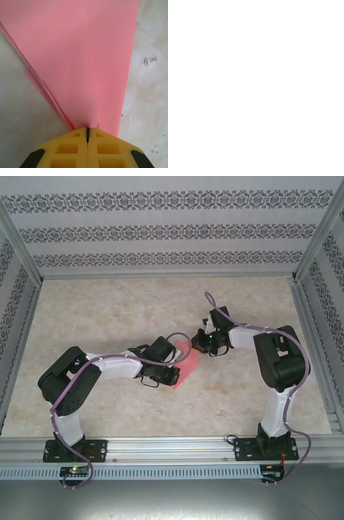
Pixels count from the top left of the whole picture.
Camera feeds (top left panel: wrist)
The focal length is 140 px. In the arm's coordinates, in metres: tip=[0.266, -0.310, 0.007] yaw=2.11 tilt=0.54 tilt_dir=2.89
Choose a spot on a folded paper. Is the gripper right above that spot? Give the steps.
Folded paper: pixel (82, 63)
Where the gripper would land: (87, 135)
Offset right in the image: about -0.005 m
Offset up in the image: about 0.048 m
Image right, in the arm's axes = (cos(yaw), sin(yaw)) = (cos(2.11), sin(2.11)) = (-0.513, 0.858)
Image up, in the arm's axes = (-sin(yaw), cos(yaw)) = (-0.858, -0.513)
Move = offset right * image right + offset up * image up = -0.005 * (-0.513, 0.858) + 0.048 * (-0.858, -0.513) = (-0.039, -0.029) m
Goal = tip + move = (0.266, -0.310) + (-0.039, -0.029) = (0.227, -0.339) m
Distance to move = sqrt((-0.039)^2 + (-0.029)^2) = 0.049 m
Lined up (within 0.02 m)? 0.049 >= 0.02, so no
